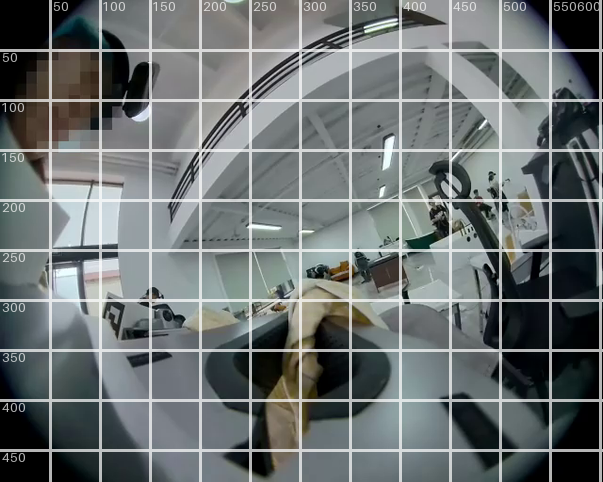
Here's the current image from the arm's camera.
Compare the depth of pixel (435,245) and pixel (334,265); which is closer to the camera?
pixel (435,245)
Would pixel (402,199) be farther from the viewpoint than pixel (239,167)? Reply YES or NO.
YES
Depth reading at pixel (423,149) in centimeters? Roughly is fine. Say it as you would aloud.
two hundred sixty-four centimetres
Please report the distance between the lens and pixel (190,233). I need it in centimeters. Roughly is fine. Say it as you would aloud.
two hundred eighty-six centimetres
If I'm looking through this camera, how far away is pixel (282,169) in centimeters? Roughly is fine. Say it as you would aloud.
two hundred twenty-one centimetres
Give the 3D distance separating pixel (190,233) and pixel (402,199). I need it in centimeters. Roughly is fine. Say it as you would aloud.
six hundred ninety-nine centimetres
